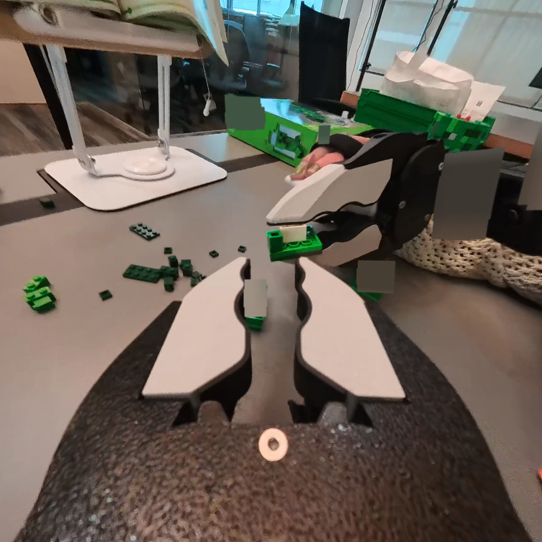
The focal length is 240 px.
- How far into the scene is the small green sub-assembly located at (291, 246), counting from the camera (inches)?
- 6 in
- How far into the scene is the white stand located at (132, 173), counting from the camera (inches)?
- 14 in
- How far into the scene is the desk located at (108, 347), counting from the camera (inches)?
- 7 in
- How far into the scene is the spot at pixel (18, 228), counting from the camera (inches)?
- 10 in
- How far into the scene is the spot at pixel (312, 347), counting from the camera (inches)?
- 3 in
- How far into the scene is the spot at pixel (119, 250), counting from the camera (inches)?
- 10 in
